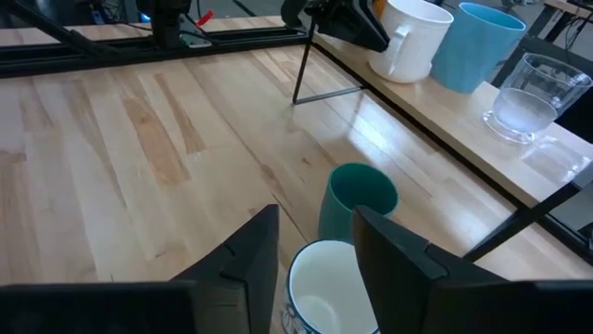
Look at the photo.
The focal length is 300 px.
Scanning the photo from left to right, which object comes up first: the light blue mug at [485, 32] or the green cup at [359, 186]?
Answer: The green cup.
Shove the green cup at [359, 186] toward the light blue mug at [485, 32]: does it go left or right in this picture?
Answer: Right.
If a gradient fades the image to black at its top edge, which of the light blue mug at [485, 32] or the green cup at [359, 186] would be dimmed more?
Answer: The light blue mug.
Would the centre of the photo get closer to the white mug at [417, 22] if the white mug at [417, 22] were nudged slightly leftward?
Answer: Yes.
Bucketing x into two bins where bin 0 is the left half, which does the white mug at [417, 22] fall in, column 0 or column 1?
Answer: Column 1.
